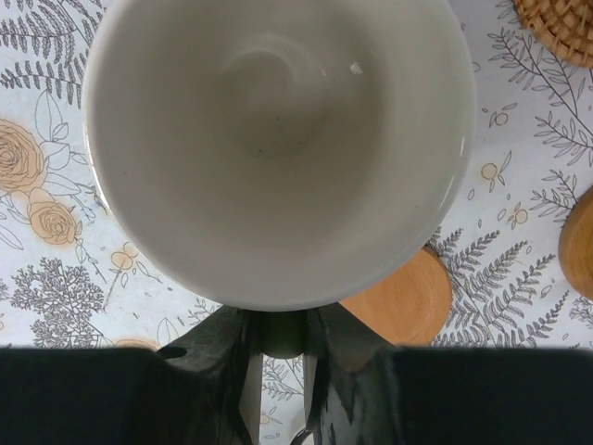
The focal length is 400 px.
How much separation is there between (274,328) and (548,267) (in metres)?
0.19

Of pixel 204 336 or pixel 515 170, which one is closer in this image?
pixel 204 336

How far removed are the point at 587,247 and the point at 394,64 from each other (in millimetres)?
186

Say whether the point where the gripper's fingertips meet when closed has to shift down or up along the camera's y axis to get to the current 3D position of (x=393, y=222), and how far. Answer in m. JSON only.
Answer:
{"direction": "up", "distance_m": 0.020}

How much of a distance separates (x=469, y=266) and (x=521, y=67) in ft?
0.35

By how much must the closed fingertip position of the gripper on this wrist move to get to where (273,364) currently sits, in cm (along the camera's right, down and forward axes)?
(-1.0, 7.4, 11.3)

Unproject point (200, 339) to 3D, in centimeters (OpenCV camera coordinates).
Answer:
(-2.0, 2.4, 8.2)

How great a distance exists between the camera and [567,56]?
0.18m

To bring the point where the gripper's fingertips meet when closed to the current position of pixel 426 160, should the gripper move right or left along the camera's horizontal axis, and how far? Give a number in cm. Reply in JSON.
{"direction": "right", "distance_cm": 3.5}

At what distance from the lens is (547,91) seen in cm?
19.4

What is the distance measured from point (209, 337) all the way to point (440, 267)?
175 mm

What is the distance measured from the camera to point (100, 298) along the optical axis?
0.24 meters

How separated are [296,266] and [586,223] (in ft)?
0.62

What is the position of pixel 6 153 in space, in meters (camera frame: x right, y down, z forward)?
(-0.152, -0.036, 0.205)

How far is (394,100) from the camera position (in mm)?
104

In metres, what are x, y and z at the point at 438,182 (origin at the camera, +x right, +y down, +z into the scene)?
(0.031, -0.009, 0.090)

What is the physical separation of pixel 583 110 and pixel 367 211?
0.532 feet

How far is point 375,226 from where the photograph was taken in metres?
0.10

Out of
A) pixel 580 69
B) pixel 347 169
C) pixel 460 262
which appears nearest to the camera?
pixel 347 169

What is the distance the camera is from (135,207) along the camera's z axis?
8.8cm

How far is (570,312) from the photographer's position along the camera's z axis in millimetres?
245

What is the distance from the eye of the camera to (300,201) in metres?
0.12

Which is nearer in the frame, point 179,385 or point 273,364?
point 179,385

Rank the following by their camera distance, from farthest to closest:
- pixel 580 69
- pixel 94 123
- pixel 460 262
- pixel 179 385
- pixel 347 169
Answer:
pixel 460 262, pixel 580 69, pixel 347 169, pixel 94 123, pixel 179 385

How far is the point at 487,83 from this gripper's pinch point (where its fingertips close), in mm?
136

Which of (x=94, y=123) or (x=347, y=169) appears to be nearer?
(x=94, y=123)

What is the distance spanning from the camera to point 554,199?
0.22 m
